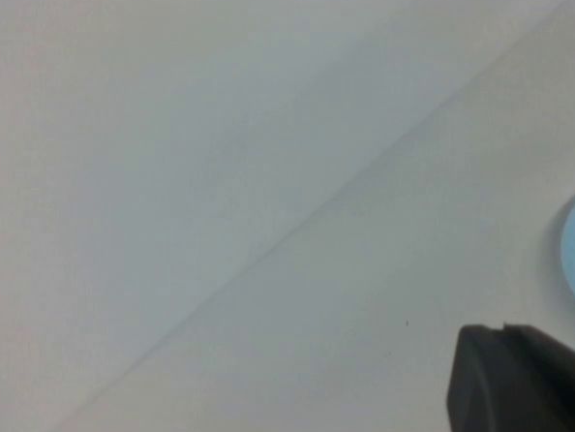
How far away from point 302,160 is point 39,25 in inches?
9.60

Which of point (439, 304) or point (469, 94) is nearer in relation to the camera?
point (439, 304)

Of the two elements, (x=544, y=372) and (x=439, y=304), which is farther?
(x=439, y=304)

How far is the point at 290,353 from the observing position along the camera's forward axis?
1.627ft

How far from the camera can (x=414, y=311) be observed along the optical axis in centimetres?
47.2

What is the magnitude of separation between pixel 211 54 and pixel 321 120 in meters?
0.124

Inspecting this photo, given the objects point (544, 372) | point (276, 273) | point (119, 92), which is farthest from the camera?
point (276, 273)

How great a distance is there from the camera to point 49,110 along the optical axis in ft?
1.329

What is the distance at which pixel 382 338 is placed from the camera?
1.532ft

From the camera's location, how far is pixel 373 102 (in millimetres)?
540

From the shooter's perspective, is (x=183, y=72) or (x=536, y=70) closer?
(x=183, y=72)

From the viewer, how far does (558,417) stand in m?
0.080

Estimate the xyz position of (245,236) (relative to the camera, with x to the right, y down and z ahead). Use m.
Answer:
(-0.039, 0.019, 0.542)

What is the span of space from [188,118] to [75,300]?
0.180 m

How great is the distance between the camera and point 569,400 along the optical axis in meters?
0.090

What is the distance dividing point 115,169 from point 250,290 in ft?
0.627

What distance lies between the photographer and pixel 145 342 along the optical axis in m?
0.541

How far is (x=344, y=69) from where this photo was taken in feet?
1.663

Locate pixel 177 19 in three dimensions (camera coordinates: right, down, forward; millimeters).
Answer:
(-77, -138, 416)

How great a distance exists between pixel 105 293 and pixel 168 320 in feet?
0.231

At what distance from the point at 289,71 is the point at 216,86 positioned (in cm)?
6.5

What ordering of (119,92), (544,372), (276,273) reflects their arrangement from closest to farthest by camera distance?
(544,372), (119,92), (276,273)

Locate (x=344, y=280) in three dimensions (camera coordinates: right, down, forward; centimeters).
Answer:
(5.1, 5.8, 52.9)
